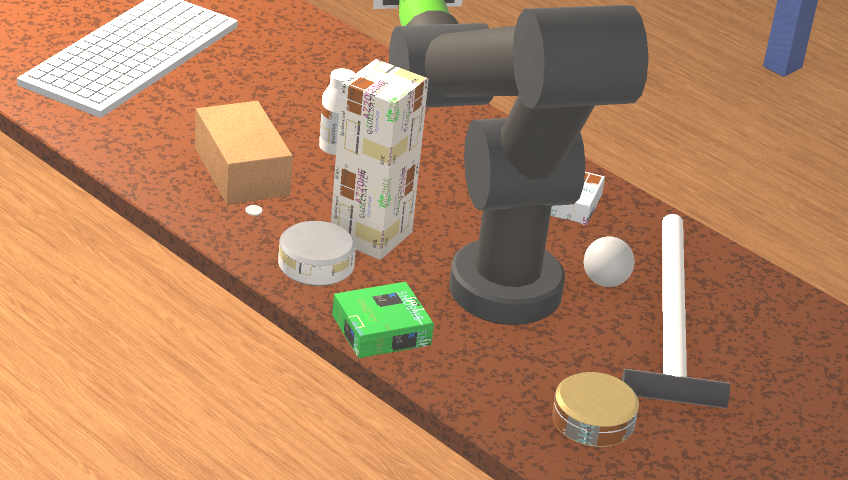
<question>Relative to the camera, is the keyboard at (127,55) nearer than the can at (317,253)? Answer yes or no.</question>
<answer>no</answer>
<question>Checking: how far is the box at (378,156) from the can at (317,253)?</question>
<answer>0.4 ft</answer>
<question>Is distance camera to the box at (378,156) smaller than 10 ft? Answer yes or no.</question>
<answer>yes</answer>
<question>Depth of point (340,385) from the viewer?</question>
<answer>9.8 ft</answer>
<question>Please give distance of point (286,147) from the keyboard at (127,55).</question>
<answer>1.1 ft</answer>
